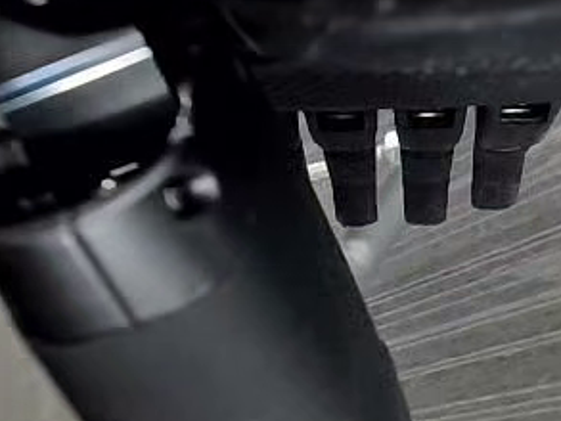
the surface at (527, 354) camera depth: 691 mm
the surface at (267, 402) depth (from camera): 66 mm
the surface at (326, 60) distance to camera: 66 mm
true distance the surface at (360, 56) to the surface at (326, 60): 9 mm
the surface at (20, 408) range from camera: 136 mm
